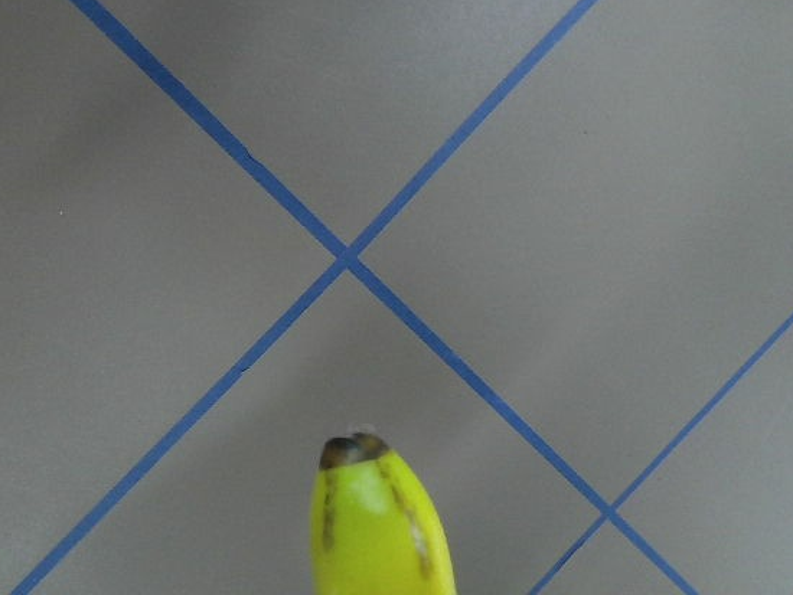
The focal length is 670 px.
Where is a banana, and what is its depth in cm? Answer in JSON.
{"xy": [377, 526], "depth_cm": 14.6}
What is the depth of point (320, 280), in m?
0.449
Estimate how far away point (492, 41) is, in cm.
43.8
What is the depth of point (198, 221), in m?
0.407
